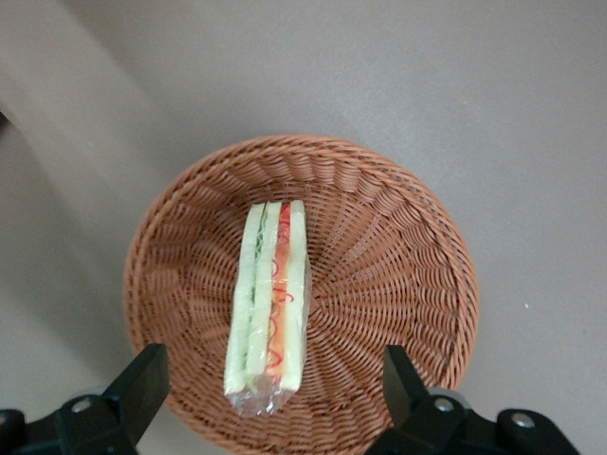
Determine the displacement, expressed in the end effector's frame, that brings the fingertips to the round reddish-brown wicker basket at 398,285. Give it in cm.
Right: 9.6 cm, down: 2.3 cm, forward: 16.5 cm.
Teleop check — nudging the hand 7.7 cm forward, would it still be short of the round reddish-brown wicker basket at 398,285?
Yes.
